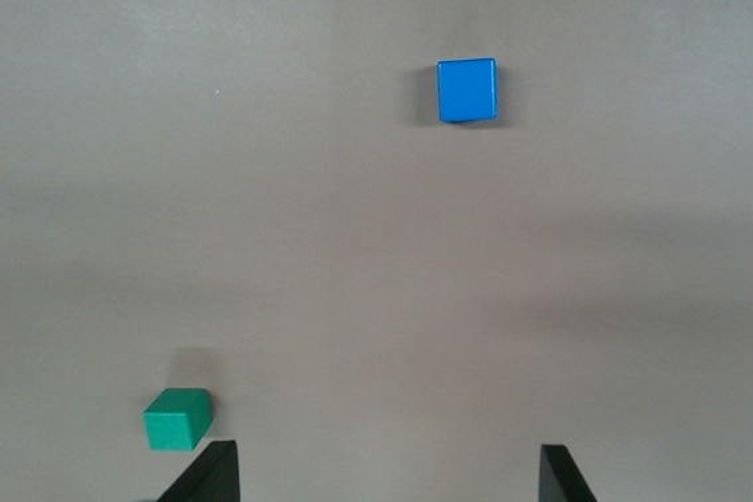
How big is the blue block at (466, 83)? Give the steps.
Physical size ≈ 4.9 cm
Endpoints: (466, 60), (466, 120)
Apparent size = 120 - 60 = 60 px
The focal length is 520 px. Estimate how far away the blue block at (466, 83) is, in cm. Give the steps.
Distance from the camera = focal length * physical size / apparent size = 520 * 4.9 / 60 = 42.5 cm
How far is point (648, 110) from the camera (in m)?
0.487
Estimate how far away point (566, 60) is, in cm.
47.4
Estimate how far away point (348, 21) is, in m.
0.467
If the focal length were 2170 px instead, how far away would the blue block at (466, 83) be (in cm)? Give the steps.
Distance from the camera = focal length * physical size / apparent size = 2170 * 4.9 / 60 = 177.2 cm
